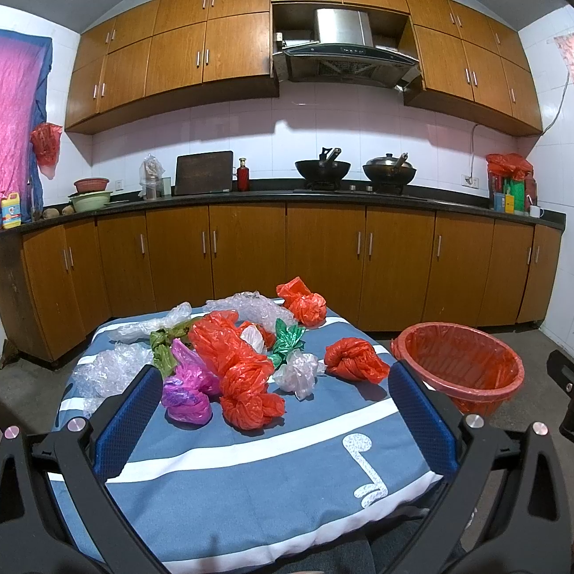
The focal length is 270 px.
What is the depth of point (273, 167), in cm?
169.4
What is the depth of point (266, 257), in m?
1.325
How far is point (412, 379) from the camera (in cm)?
9.0
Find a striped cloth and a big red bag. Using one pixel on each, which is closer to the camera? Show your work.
Striped cloth: pixel (214, 497), depth ≈ 20.2 cm
Big red bag: pixel (351, 357), depth ≈ 37.7 cm
Comparison: 20.2 < 37.7
Answer: striped cloth
